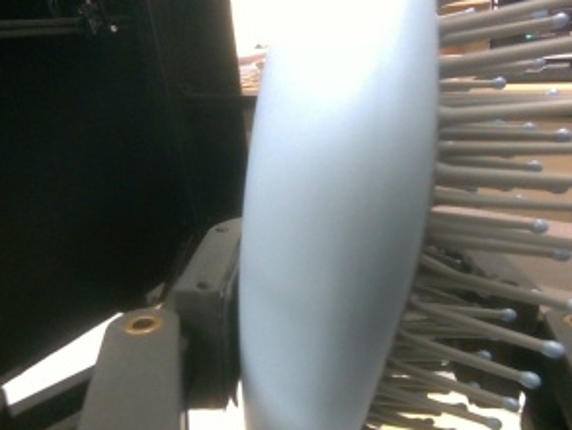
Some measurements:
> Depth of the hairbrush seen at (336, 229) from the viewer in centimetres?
roughly 5.1 centimetres
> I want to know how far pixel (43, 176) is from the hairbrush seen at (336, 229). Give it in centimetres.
roughly 136.2 centimetres
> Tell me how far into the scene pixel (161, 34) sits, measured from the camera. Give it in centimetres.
roughly 129.8 centimetres
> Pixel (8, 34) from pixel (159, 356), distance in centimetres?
roughly 132.8 centimetres
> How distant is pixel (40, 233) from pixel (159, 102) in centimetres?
roughly 53.0 centimetres
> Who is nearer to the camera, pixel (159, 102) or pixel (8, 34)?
pixel (8, 34)
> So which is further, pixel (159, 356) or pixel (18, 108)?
pixel (18, 108)
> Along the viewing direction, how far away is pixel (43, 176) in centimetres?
roughly 122.0 centimetres
